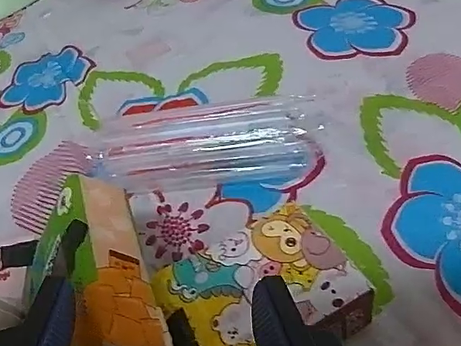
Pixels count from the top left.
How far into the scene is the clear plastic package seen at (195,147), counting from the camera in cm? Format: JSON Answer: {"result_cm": 21.0}
